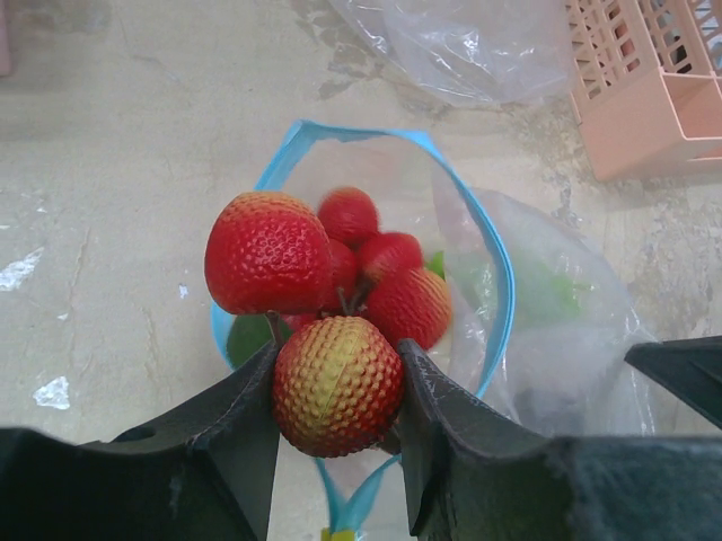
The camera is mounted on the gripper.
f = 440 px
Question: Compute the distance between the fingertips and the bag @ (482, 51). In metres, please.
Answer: 0.269

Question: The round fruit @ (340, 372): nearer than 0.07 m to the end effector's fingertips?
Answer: Yes

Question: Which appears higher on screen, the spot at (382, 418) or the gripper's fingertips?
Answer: The gripper's fingertips

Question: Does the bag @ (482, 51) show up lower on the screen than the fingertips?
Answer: No

